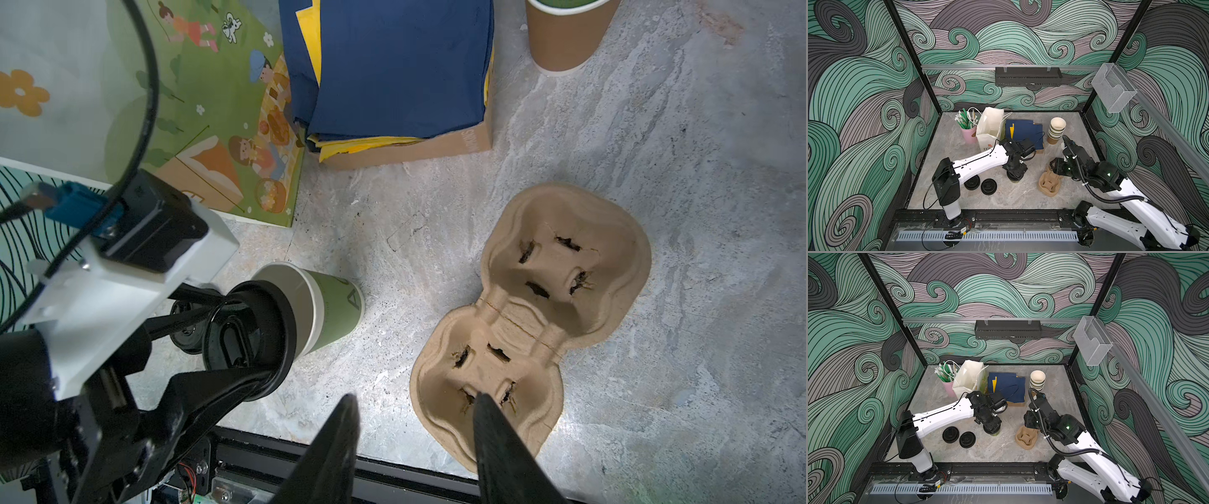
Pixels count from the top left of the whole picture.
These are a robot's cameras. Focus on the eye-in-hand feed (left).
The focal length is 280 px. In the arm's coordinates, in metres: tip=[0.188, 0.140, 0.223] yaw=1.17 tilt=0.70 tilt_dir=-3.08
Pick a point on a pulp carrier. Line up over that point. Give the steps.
Pulp carrier: at (567, 279)
Where the gripper would land: (478, 335)
Error right in the image: about 0.075 m
Error up in the image: about 0.046 m
Image right, in the arm's axes = (cos(yaw), sin(yaw)) = (cos(1.17), sin(1.17)) = (0.390, 0.921)
Image up, in the arm's axes = (-sin(yaw), cos(yaw)) = (-0.921, 0.390)
Move = error right * image right + error up * image up = 0.075 * (0.390, 0.921) + 0.046 * (-0.921, 0.390) = (-0.013, 0.087) m
New position = tip + move = (0.188, 0.140) + (-0.013, 0.087) = (0.175, 0.227) m
Length of the move = sqrt((-0.013)^2 + 0.087^2) = 0.088 m
Lined up already (within 0.02 m)? 0.088 >= 0.02, so no
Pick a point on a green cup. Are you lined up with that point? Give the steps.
Green cup: at (333, 305)
Where the gripper would land: (478, 335)
Error right in the image: about -0.133 m
Error up in the image: about 0.024 m
Image right, in the arm's axes = (cos(yaw), sin(yaw)) = (cos(1.17), sin(1.17)) = (0.390, 0.921)
Image up, in the arm's axes = (-sin(yaw), cos(yaw)) = (-0.921, 0.390)
Move = error right * image right + error up * image up = -0.133 * (0.390, 0.921) + 0.024 * (-0.921, 0.390) = (-0.074, -0.113) m
New position = tip + move = (0.188, 0.140) + (-0.074, -0.113) = (0.114, 0.027) m
Length of the move = sqrt((-0.074)^2 + (-0.113)^2) = 0.135 m
Lined up (within 0.02 m)? 0.135 >= 0.02, so no
